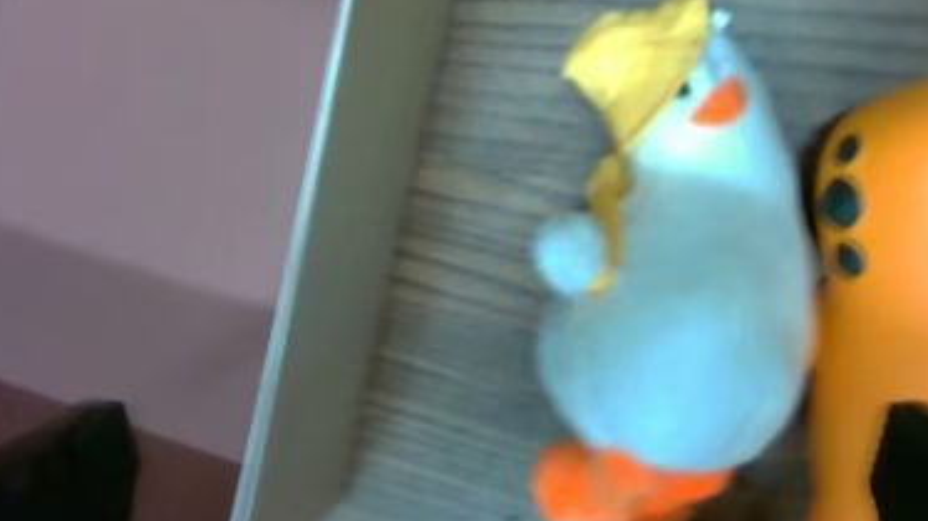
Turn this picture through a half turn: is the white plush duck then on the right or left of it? left
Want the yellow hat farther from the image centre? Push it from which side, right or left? left
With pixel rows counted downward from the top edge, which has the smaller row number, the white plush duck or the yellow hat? the yellow hat
